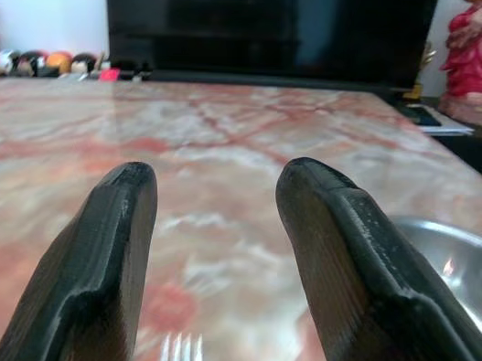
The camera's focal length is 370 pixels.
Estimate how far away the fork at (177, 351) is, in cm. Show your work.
Actual size ≈ 2.5 cm
Endpoints: (160, 351), (202, 351)
Size in the image = 202 - 160 = 42 px
Depth = focal length * actual size / size in the image = 370 * 2.5 / 42 = 22.0 cm
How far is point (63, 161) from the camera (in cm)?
46.6
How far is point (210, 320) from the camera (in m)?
0.244
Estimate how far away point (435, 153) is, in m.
0.511
